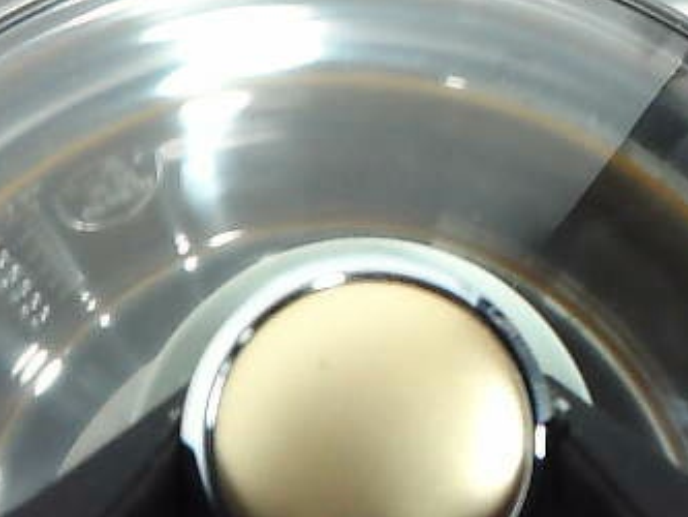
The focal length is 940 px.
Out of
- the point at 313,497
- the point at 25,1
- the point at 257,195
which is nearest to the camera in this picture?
the point at 313,497

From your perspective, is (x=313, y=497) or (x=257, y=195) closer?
(x=313, y=497)

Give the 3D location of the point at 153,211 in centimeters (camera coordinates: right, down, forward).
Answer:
(-4.2, -1.0, 20.6)

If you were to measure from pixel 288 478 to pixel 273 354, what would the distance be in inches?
0.56

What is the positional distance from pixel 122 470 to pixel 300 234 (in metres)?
0.112

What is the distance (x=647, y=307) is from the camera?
0.662 feet

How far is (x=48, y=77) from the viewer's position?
7.56 inches

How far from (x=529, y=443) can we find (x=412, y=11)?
117 mm

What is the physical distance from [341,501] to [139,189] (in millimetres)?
115

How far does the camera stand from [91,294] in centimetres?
20.7

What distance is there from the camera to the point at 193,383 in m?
0.112

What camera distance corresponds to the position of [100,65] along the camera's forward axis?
194 mm

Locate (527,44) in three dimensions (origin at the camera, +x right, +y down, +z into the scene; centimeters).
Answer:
(3.9, -4.6, 19.7)

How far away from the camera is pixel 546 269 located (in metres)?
0.209

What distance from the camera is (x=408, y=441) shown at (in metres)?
0.108

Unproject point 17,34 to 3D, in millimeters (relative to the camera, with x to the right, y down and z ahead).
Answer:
(-65, -45, 188)

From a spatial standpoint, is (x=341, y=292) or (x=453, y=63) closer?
(x=341, y=292)

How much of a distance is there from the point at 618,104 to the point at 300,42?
0.069m

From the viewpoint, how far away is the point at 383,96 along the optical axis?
20.5 cm

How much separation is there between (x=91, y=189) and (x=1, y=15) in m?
0.039

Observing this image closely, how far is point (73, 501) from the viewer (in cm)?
9.7

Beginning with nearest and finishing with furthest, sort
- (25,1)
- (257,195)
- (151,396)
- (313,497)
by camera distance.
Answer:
(313,497) < (151,396) < (25,1) < (257,195)
